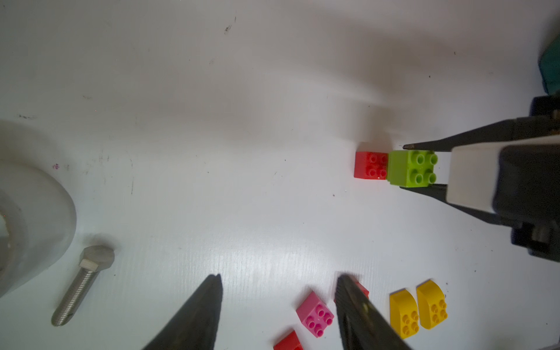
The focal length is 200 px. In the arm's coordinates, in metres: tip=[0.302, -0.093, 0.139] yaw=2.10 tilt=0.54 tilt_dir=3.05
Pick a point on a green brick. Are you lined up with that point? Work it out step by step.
Green brick: at (411, 164)
Where the gripper would land: (241, 219)
Gap right in the picture ~ 0.176 m
Gap up in the picture ~ 0.056 m
Picture right, in the arm's axes = (cos(yaw), sin(yaw)) = (cos(2.10), sin(2.10)) = (-0.505, 0.863)
Picture up, in the arm's axes = (-sin(yaw), cos(yaw)) = (-0.863, -0.505)
Move = gap right * picture right + gap up * picture up = 0.176 * (-0.505, 0.863) + 0.056 * (-0.863, -0.505) = (-0.137, 0.124) m
Goal = tip + move = (0.302, -0.093) + (-0.137, 0.124) = (0.165, 0.031) m
Distance to move = sqrt((-0.137)**2 + 0.124**2) = 0.185 m
Lined up (within 0.02 m)? 0.185 >= 0.02, so no
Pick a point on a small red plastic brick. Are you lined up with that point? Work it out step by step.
Small red plastic brick: at (370, 165)
Where the gripper would land: (241, 219)
Gap right in the picture ~ 0.156 m
Gap up in the picture ~ 0.055 m
Picture right, in the arm's axes = (cos(yaw), sin(yaw)) = (cos(2.10), sin(2.10)) = (-0.505, 0.863)
Picture up, in the arm's axes = (-sin(yaw), cos(yaw)) = (-0.863, -0.505)
Move = gap right * picture right + gap up * picture up = 0.156 * (-0.505, 0.863) + 0.055 * (-0.863, -0.505) = (-0.126, 0.107) m
Goal = tip + move = (0.302, -0.093) + (-0.126, 0.107) = (0.176, 0.014) m
Distance to move = sqrt((-0.126)**2 + 0.107**2) = 0.165 m
Lined up (within 0.02 m)? 0.165 >= 0.02, so no
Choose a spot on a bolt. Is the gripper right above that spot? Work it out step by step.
Bolt: at (98, 255)
Where the gripper would land: (241, 219)
Gap right in the picture ~ -0.125 m
Gap up in the picture ~ -0.017 m
Picture right, in the arm's axes = (cos(yaw), sin(yaw)) = (cos(2.10), sin(2.10)) = (-0.505, 0.863)
Picture up, in the arm's axes = (-sin(yaw), cos(yaw)) = (-0.863, -0.505)
Move = gap right * picture right + gap up * picture up = -0.125 * (-0.505, 0.863) + (-0.017) * (-0.863, -0.505) = (0.078, -0.099) m
Goal = tip + move = (0.302, -0.093) + (0.078, -0.099) = (0.380, -0.192) m
Distance to move = sqrt(0.078**2 + (-0.099)**2) = 0.126 m
Lined up (within 0.02 m)? 0.126 >= 0.02, so no
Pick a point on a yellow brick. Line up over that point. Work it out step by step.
Yellow brick: at (403, 305)
Where the gripper would land: (241, 219)
Gap right in the picture ~ 0.224 m
Gap up in the picture ~ -0.131 m
Picture right, in the arm's axes = (cos(yaw), sin(yaw)) = (cos(2.10), sin(2.10)) = (-0.505, 0.863)
Picture up, in the arm's axes = (-sin(yaw), cos(yaw)) = (-0.863, -0.505)
Move = gap right * picture right + gap up * picture up = 0.224 * (-0.505, 0.863) + (-0.131) * (-0.863, -0.505) = (0.000, 0.259) m
Goal = tip + move = (0.302, -0.093) + (0.000, 0.259) = (0.302, 0.166) m
Distance to move = sqrt(0.000**2 + 0.259**2) = 0.259 m
Already lined up (within 0.02 m)? 0.259 >= 0.02, so no
